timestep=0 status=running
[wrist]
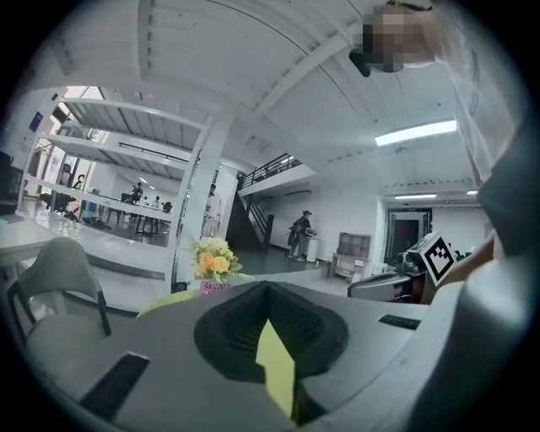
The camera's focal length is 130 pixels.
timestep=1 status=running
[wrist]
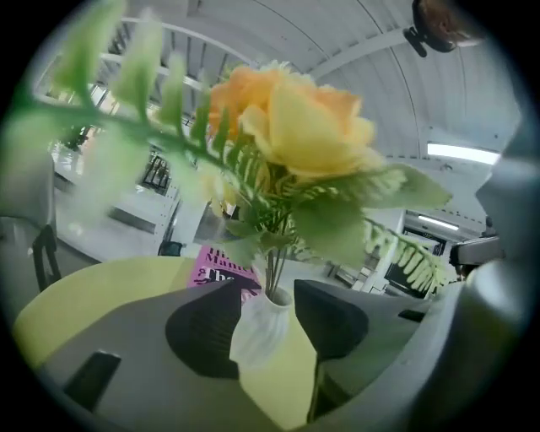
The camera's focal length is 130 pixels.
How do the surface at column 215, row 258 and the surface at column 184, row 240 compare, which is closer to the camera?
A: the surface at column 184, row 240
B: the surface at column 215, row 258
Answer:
B: the surface at column 215, row 258
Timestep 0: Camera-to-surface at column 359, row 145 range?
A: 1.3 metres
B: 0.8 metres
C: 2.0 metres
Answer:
C: 2.0 metres
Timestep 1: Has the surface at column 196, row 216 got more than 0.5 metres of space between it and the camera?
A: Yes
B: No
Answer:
A: Yes
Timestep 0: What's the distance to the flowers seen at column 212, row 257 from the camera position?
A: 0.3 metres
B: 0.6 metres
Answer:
A: 0.3 metres
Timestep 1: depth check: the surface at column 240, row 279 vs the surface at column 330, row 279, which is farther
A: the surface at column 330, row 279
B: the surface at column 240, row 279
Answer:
A: the surface at column 330, row 279
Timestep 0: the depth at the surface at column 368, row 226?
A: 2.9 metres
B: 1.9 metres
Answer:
A: 2.9 metres
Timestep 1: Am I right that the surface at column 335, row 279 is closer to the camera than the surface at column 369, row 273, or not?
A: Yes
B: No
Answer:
B: No
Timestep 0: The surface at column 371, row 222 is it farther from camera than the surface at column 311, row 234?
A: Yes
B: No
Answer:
B: No
